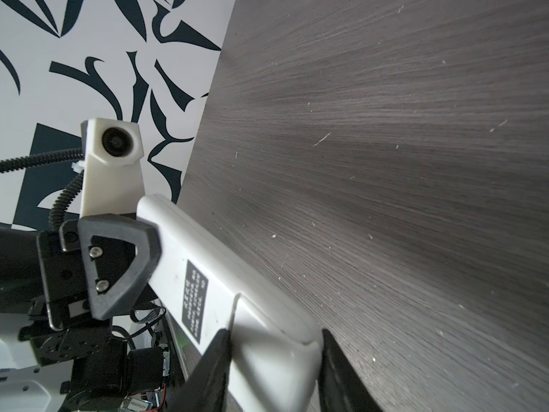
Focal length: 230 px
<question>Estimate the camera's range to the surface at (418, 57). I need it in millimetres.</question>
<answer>Approximately 187mm.</answer>
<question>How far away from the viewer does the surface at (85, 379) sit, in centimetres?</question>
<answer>31.4cm.</answer>
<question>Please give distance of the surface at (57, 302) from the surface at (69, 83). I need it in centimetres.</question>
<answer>It comes to 54.1cm.</answer>
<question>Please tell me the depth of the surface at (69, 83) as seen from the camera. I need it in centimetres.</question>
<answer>Depth: 49.4cm.</answer>
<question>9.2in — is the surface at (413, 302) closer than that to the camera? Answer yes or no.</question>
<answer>yes</answer>
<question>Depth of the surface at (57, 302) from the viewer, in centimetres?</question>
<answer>Maybe 15.4cm.</answer>
